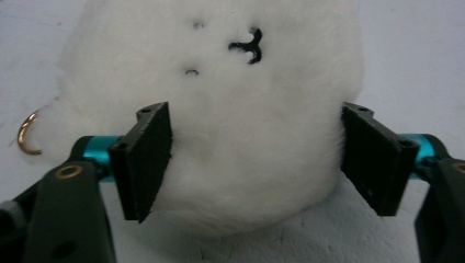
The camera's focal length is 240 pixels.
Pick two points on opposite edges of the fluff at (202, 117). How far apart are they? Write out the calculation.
True size ≈ 14.2 cm
Opposite edges: (41, 117), (339, 117)
Size in pixels = 339 − 41 = 298 px
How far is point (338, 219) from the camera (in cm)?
9.2
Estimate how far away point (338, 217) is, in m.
0.092
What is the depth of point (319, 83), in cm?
10.6
